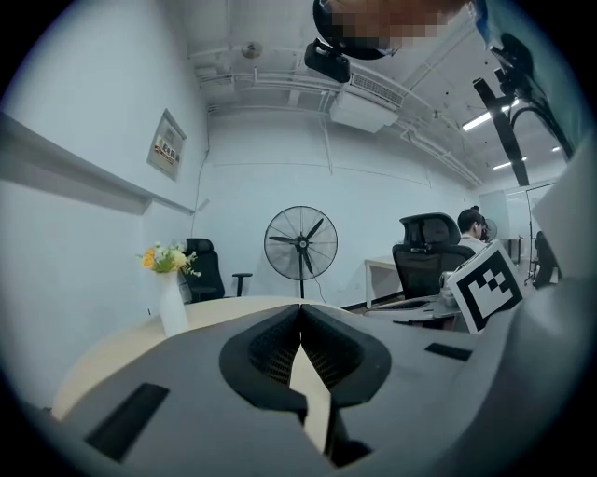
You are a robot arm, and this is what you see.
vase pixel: column 173, row 306
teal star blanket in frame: NO
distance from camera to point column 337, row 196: 1.99 m
